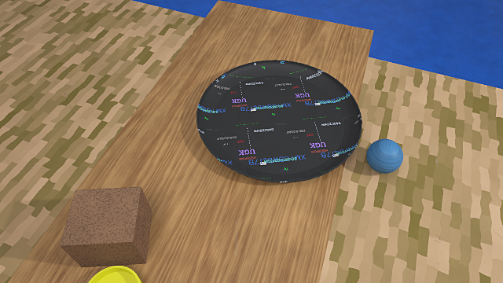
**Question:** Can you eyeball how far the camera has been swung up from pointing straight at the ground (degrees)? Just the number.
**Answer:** 39

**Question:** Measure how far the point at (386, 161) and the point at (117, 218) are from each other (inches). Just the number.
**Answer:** 11.9

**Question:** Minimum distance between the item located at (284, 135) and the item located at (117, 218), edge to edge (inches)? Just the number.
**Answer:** 3.8

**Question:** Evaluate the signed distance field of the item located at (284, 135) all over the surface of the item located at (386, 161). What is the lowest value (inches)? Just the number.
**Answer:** 0.5

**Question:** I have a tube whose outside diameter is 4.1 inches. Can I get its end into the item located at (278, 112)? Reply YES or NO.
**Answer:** YES

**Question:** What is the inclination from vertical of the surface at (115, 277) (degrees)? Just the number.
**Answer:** 90

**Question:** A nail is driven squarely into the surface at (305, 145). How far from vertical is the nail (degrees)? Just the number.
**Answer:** 0

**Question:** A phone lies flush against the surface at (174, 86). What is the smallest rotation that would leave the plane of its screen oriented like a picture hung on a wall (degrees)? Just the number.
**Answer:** 90

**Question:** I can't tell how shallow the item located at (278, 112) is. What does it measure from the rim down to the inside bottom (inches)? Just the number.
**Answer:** 0.5

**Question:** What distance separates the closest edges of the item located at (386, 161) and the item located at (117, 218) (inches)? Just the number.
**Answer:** 10.4

